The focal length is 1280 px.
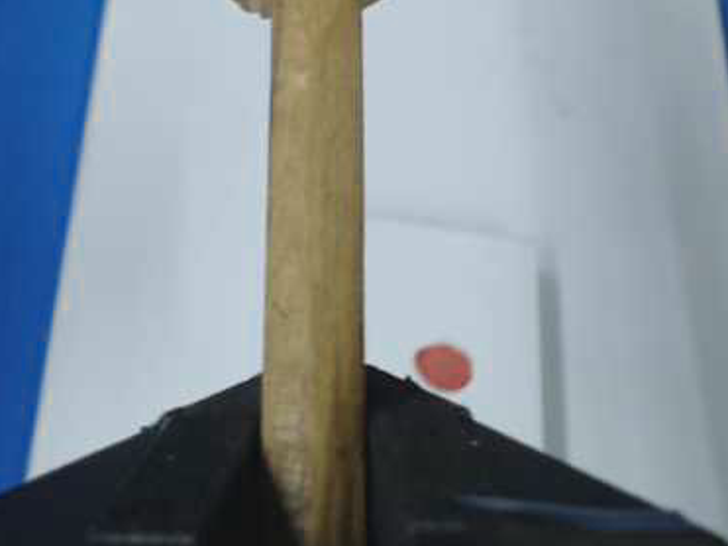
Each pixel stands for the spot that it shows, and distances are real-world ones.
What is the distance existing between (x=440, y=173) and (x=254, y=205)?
2.50 inches

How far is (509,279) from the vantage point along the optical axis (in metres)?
0.386

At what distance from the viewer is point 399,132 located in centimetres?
42.4

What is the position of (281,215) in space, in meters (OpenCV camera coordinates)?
(-0.009, -0.006, 0.133)

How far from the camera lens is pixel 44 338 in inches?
14.25

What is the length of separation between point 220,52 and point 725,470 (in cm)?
21.0

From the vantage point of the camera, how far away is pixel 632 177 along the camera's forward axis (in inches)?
17.02

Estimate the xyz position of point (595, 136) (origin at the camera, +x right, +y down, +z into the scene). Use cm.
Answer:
(7.9, -4.6, 43.9)

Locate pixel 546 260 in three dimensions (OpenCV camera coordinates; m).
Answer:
(0.058, -0.004, 0.407)

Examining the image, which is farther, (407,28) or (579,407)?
(407,28)

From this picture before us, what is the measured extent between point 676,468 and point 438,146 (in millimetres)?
129

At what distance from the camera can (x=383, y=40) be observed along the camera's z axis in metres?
0.445

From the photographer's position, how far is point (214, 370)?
0.365 m

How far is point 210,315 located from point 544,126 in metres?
0.138

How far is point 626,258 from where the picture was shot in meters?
0.414

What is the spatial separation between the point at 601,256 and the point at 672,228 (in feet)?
0.095

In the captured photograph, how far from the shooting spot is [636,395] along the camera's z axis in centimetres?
38.7

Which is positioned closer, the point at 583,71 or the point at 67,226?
the point at 67,226

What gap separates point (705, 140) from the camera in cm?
44.7

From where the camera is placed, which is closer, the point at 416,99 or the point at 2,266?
the point at 2,266

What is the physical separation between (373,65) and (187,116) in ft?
0.226
